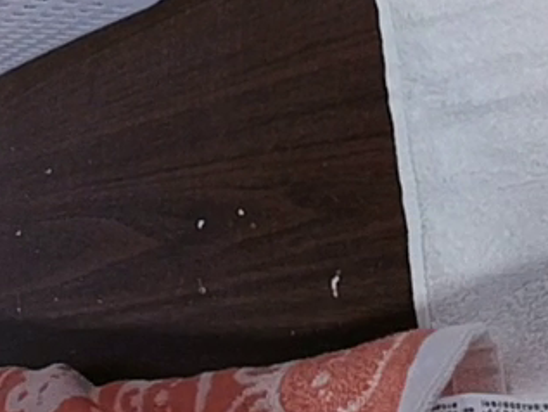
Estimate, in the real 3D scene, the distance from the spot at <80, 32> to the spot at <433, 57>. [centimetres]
18.9 centimetres
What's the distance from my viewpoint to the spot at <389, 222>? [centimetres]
18.0 centimetres
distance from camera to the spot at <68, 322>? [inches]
11.3 inches
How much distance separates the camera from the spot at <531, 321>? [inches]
5.8 inches
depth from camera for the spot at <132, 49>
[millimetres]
275 millimetres
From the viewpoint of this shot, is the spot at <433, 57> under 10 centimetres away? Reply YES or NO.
NO
